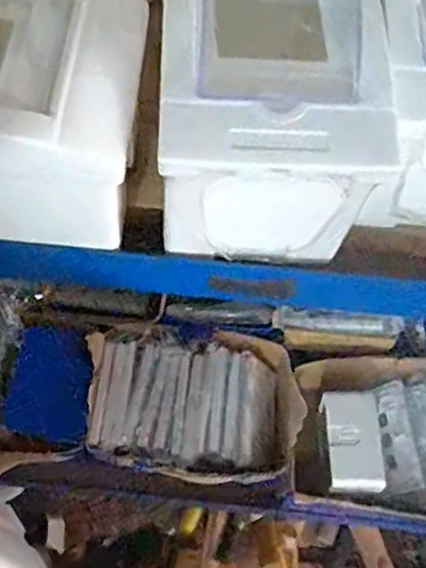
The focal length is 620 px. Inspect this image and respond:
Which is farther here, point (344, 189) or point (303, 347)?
point (303, 347)

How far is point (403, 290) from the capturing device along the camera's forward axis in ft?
0.793

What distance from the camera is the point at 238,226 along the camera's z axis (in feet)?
0.719

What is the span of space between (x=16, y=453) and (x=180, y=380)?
191mm

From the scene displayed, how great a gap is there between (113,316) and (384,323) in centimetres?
32.1

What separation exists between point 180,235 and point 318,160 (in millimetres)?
58

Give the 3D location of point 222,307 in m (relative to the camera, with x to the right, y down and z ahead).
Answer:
(0.010, 0.028, 0.753)

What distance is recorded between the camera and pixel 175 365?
2.327ft

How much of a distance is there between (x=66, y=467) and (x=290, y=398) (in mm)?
252

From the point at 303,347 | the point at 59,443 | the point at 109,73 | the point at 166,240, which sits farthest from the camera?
the point at 303,347

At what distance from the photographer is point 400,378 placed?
0.745 meters

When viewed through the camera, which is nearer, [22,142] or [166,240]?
[22,142]

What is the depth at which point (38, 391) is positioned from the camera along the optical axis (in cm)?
67.0

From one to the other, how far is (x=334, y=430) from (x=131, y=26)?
1.769 feet

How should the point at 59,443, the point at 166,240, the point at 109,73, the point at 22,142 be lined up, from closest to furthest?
the point at 22,142 → the point at 109,73 → the point at 166,240 → the point at 59,443

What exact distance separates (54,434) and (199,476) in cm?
16.0

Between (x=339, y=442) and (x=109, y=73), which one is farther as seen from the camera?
(x=339, y=442)

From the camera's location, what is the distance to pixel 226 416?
0.694 metres

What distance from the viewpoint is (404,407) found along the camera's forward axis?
28.96 inches

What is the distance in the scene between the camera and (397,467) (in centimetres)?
71.3

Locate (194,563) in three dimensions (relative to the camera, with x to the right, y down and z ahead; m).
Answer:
(-0.031, 0.463, 1.041)

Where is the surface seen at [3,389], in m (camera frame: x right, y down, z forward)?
(-0.228, 0.115, 0.668)

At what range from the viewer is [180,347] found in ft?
2.362
